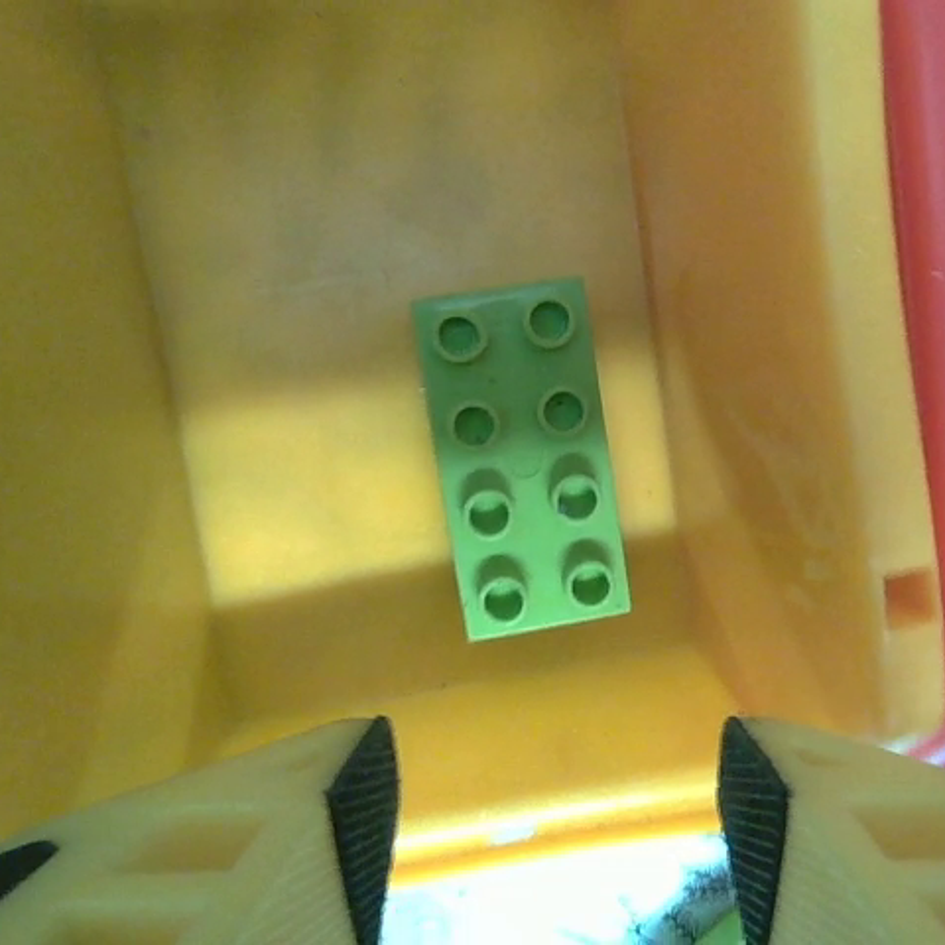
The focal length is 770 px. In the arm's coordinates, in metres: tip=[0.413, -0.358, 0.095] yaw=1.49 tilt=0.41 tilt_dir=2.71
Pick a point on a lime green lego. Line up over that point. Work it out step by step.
Lime green lego: at (504, 353)
Where the gripper would land: (517, 642)
Gap right in the image ≈ -0.001 m
Gap up in the image ≈ 0.053 m
Image right, in the arm's axes = (cos(yaw), sin(yaw)) = (cos(1.49), sin(1.49)) = (0.081, 0.997)
Image up, in the arm's axes = (-sin(yaw), cos(yaw)) = (-0.997, 0.081)
Move = gap right * image right + gap up * image up = -0.001 * (0.081, 0.997) + 0.053 * (-0.997, 0.081) = (-0.053, 0.003) m
Goal = tip + move = (0.413, -0.358) + (-0.053, 0.003) = (0.360, -0.355) m
Length of the move = sqrt((-0.053)^2 + 0.003^2) = 0.053 m
Already lined up (within 0.02 m)? 0.053 >= 0.02, so no
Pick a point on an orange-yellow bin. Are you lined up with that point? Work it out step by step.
Orange-yellow bin: at (189, 207)
Where the gripper would land: (517, 642)
Gap right in the image ≈ -0.060 m
Gap up in the image ≈ 0.083 m
Image right, in the arm's axes = (cos(yaw), sin(yaw)) = (cos(1.49), sin(1.49)) = (0.081, 0.997)
Image up, in the arm's axes = (-sin(yaw), cos(yaw)) = (-0.997, 0.081)
Move = gap right * image right + gap up * image up = -0.060 * (0.081, 0.997) + 0.083 * (-0.997, 0.081) = (-0.088, -0.053) m
Goal = tip + move = (0.413, -0.358) + (-0.088, -0.053) = (0.325, -0.411) m
Length of the move = sqrt((-0.088)^2 + (-0.053)^2) = 0.103 m
Lined up (within 0.02 m)? 0.103 >= 0.02, so no
